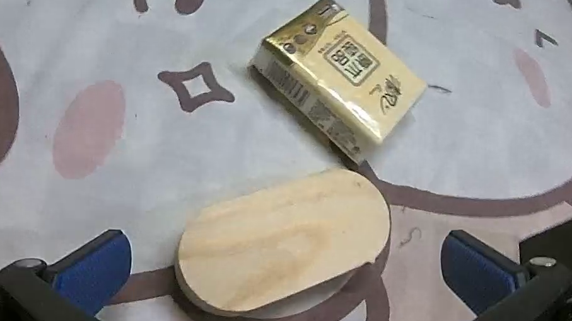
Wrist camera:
Is the gold tissue pack narrow enough for the jaws at an opening of 30 mm? True or false?
false
where is the gold tissue pack at pixel <340, 78> relative to the oval wooden lid at pixel <284, 248> in camera left/right, up/down, forward/back terms?
right by 27 mm / up by 70 mm / forward by 45 mm
